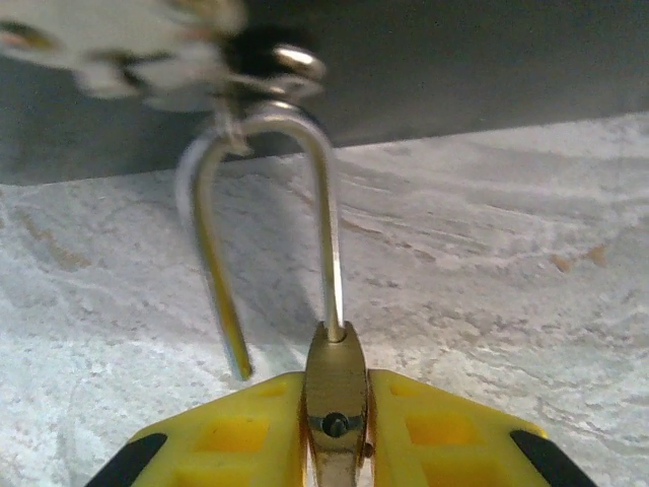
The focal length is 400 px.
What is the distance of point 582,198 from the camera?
9.3 cm

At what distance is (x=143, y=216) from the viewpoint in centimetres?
12.3

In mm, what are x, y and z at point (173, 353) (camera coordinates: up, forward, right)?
(-34, 122, -46)

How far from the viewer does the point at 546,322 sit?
0.10 m

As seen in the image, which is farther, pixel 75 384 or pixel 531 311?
pixel 75 384

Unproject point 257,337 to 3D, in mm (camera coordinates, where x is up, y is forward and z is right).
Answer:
(-27, 115, -19)

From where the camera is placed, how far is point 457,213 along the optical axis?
100 mm

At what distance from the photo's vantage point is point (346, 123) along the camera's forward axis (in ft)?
0.29

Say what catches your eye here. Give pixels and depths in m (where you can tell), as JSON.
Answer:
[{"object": "bench", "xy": [507, 254], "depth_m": 0.098}, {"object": "key", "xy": [132, 51]}, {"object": "padlock", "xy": [335, 370], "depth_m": 0.084}]

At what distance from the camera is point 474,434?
2.60 inches

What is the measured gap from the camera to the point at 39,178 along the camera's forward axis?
125mm

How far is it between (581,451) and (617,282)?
0.04 metres

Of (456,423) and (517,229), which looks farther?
(517,229)

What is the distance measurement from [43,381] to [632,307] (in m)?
0.18

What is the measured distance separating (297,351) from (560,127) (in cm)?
8.8

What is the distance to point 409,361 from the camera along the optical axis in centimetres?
10.5

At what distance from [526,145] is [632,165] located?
0.02 metres
